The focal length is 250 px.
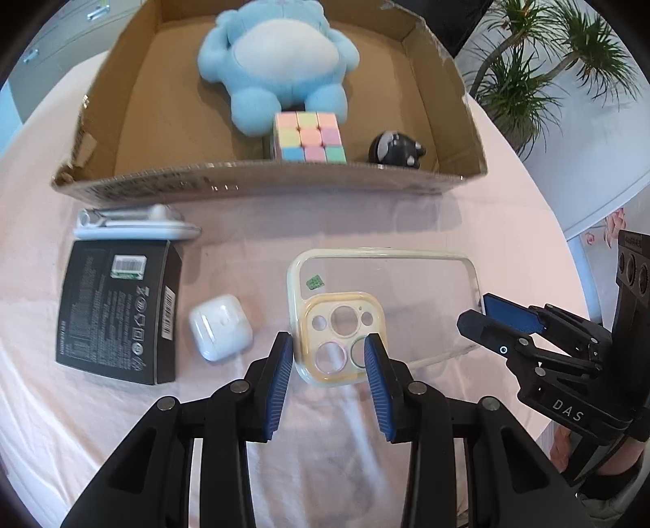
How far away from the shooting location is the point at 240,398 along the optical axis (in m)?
0.067

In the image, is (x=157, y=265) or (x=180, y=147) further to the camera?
(x=180, y=147)

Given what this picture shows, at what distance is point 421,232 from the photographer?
0.249 m

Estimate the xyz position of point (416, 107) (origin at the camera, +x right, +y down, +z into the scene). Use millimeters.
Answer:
(126, -224, 265)

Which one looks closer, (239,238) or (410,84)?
(239,238)

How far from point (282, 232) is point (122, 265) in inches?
5.12

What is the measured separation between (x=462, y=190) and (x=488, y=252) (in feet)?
0.319

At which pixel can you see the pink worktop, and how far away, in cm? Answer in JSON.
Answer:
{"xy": [365, 219], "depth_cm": 23.3}

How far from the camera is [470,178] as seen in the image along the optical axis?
214 mm

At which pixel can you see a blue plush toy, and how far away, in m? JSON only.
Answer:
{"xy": [280, 60], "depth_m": 0.146}

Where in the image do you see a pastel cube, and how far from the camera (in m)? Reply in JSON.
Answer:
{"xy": [310, 136], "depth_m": 0.169}

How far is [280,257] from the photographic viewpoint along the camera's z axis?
198 millimetres

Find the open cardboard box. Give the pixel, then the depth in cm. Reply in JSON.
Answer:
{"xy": [264, 178], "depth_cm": 17.1}

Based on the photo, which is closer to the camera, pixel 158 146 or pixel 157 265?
pixel 157 265

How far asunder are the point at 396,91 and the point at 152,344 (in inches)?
14.90

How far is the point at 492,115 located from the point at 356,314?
1.610m

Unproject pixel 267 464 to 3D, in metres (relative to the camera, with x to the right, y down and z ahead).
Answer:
(-0.041, 0.141, 0.141)

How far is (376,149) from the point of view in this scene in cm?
19.8

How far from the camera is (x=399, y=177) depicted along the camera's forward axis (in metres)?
0.200

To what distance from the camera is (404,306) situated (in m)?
0.213

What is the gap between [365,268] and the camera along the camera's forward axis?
213 millimetres

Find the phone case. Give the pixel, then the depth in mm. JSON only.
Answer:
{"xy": [386, 292], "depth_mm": 212}
